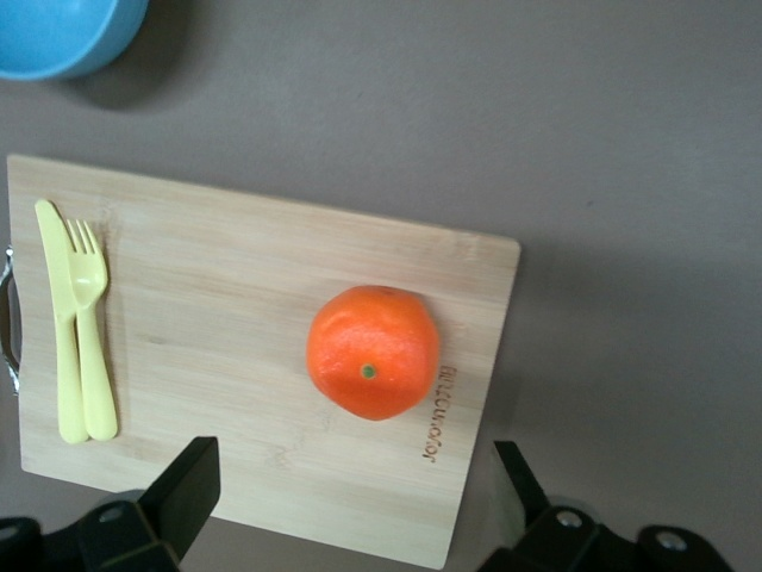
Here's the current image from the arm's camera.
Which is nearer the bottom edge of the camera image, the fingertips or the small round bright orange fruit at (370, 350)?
The fingertips.
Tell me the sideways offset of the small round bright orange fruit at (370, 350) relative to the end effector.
Right by 3 mm.
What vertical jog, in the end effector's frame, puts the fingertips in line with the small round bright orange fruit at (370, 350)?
Up by 24 mm.
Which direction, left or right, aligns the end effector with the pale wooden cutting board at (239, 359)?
Left.
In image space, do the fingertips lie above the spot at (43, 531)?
Yes.
